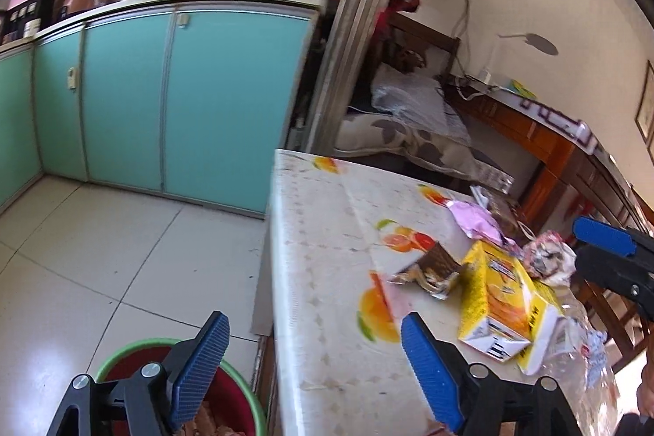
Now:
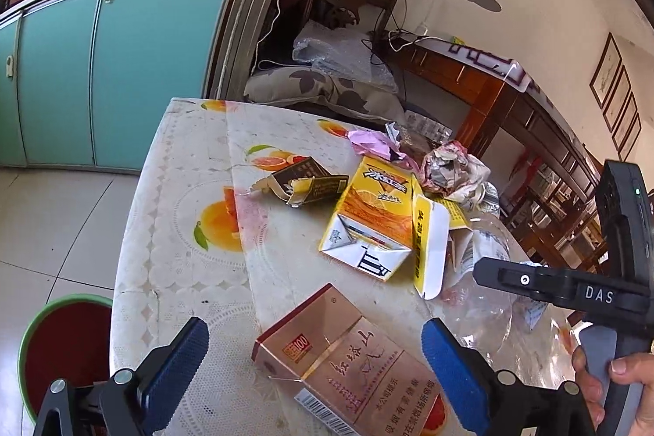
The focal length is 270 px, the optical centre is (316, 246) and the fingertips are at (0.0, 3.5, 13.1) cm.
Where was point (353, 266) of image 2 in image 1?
[482, 351]
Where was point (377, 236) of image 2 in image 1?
[508, 330]
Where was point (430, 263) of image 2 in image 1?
[536, 349]
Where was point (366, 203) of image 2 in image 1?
[497, 299]
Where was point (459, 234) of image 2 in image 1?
[557, 322]
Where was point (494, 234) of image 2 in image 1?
[579, 318]
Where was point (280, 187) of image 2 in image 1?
[423, 277]
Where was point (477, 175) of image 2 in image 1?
[569, 263]
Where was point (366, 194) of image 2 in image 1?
[494, 289]
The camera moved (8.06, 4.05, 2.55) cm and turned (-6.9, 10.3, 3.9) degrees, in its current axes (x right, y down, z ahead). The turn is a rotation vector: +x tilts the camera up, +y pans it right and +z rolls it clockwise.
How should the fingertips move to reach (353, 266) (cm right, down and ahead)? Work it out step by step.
Same point in image 1: (482, 351)
Lens distortion: too large to triangulate
Depth by eye: about 19.1 cm
Right of the camera = (x - centre x) * depth / focal length = (353 - 316) * 19.1 / 270 = 2.6 cm
Down from the camera = (y - centre y) * depth / focal length = (266 - 246) * 19.1 / 270 = 1.4 cm
Offset = (right, down, depth) - fingertips = (2.6, 1.4, 19.1) - (0.0, 3.5, 13.1) = (2.6, -2.1, 6.0) cm
Between the fingers? no
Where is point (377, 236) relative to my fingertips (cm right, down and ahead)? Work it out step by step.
Same point in image 1: (508, 330)
Lens distortion: too large to triangulate
Depth by eye: about 16.9 cm
Right of the camera = (x - centre x) * depth / focal length = (377 - 316) * 16.9 / 270 = 3.8 cm
Down from the camera = (y - centre y) * depth / focal length = (236 - 246) * 16.9 / 270 = -0.6 cm
Offset = (right, down, depth) - fingertips = (3.8, -0.6, 16.9) - (0.0, 3.5, 13.1) = (3.8, -4.1, 3.8) cm
Between the fingers? no
